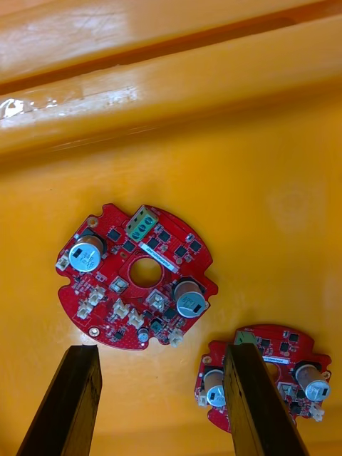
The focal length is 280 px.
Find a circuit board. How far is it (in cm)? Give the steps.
Location: (101, 293)
Opposite edges: (76, 231), (192, 324)
Apparent span = √((192 - 76)² + (324 - 231)²) = 149 px
Real span ≈ 9.0 cm
Distance from the camera = focal length · real span / apparent span = 280 · 9.0 / 149 = 16.9 cm
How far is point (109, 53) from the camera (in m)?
0.133
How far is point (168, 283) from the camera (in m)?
0.167
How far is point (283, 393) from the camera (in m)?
0.192
